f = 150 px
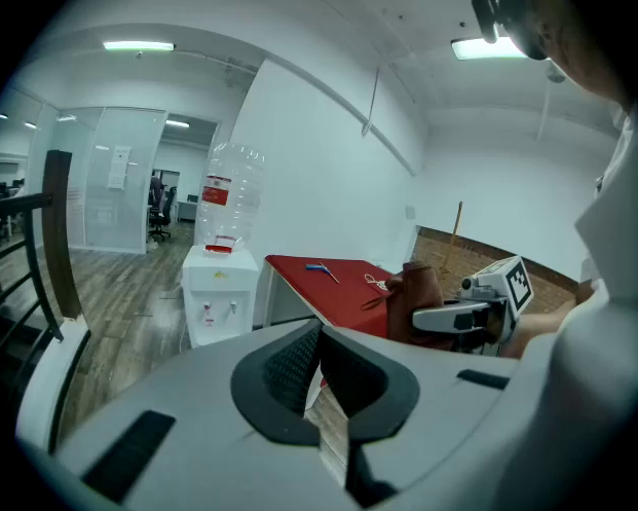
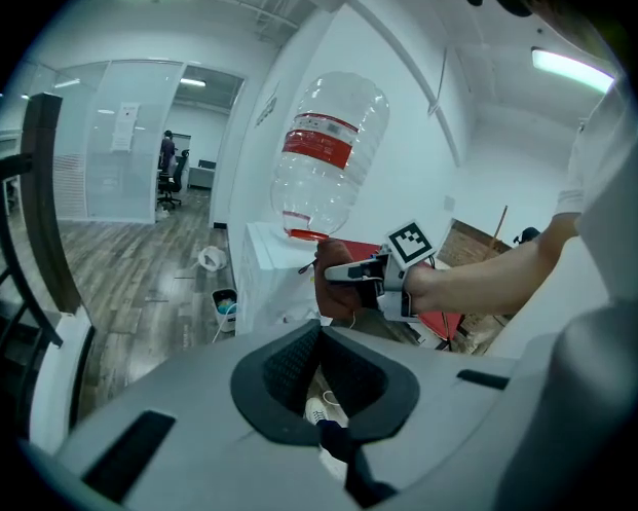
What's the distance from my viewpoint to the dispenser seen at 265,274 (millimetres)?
295 mm
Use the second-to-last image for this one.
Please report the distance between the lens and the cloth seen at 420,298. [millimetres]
164 mm
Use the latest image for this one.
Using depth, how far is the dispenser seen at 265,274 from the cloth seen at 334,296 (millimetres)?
141 mm
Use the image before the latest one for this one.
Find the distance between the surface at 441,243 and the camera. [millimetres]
1903 mm
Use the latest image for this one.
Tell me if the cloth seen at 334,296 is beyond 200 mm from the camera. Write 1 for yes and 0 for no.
1
